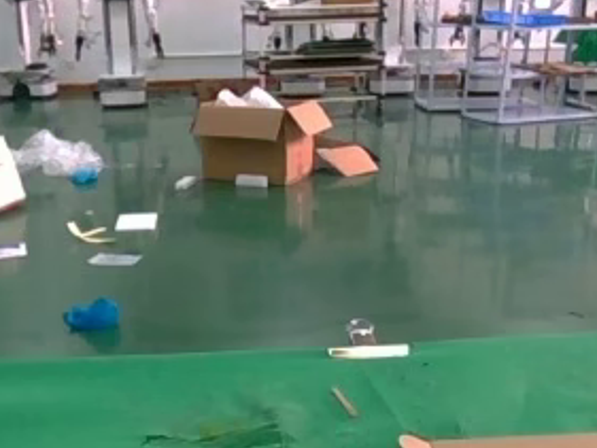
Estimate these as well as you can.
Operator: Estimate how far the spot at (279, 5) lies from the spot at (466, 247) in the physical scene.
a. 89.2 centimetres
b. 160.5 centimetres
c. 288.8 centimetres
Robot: c
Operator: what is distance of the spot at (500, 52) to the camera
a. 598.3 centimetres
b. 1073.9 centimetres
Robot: a
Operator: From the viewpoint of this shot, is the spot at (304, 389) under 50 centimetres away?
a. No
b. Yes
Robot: a
